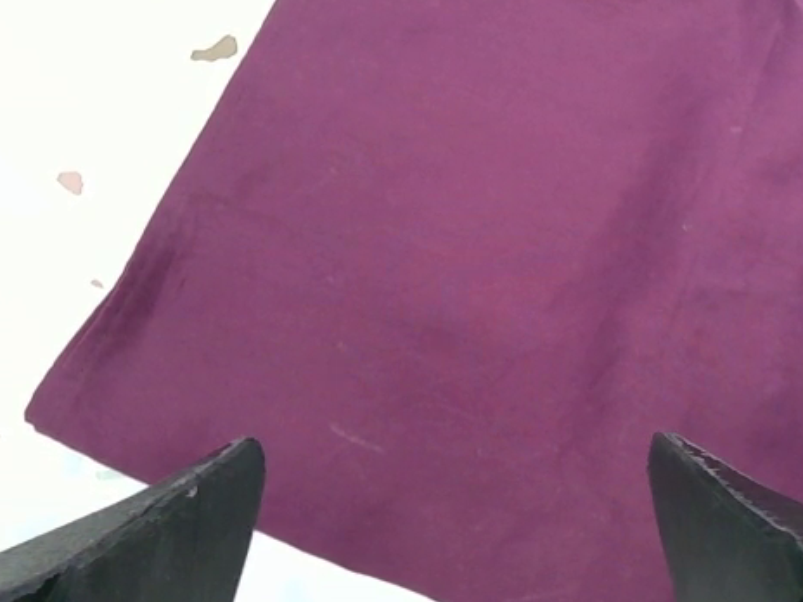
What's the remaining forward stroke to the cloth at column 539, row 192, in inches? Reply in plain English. In the pointing direction, the distance still to close between the jaws and the cloth at column 539, row 192 is 5.6 in.
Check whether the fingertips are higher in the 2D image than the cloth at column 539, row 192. No.
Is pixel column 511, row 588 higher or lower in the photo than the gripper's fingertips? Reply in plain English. In the photo, pixel column 511, row 588 appears lower than the gripper's fingertips.
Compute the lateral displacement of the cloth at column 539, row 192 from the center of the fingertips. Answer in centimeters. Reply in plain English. Centering the tool tip on the cloth at column 539, row 192 calls for a sideways translation of 2.7 cm to the right.
